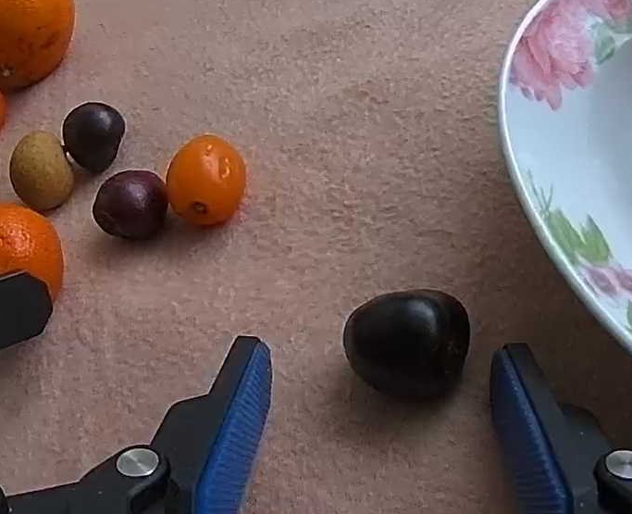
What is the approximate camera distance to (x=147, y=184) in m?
0.170

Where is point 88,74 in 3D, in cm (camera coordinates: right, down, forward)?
(-10.8, -8.2, 24.1)

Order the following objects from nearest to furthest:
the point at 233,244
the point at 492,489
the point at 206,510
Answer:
the point at 206,510 → the point at 492,489 → the point at 233,244

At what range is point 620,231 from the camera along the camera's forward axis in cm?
11.7

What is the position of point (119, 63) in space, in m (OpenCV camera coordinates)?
(-0.091, -0.086, 0.239)

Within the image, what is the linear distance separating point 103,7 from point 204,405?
0.261 m

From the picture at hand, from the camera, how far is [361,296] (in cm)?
14.6

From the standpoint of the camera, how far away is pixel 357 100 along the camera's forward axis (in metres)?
0.185

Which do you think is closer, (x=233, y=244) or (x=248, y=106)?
(x=233, y=244)

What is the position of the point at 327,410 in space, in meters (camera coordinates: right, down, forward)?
(0.002, 0.036, 0.129)

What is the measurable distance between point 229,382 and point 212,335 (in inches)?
1.72

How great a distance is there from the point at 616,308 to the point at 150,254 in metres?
0.131

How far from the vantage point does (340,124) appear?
181 millimetres

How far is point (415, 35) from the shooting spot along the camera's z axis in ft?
0.654

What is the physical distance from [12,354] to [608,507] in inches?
6.47

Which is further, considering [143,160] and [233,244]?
[143,160]

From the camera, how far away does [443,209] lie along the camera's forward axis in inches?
6.11

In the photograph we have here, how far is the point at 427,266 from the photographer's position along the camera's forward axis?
147 mm

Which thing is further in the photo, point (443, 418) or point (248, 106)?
point (248, 106)

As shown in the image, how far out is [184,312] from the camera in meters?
0.154

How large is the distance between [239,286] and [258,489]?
0.057m

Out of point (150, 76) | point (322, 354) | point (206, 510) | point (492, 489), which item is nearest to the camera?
point (206, 510)

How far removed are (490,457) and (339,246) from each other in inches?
2.77
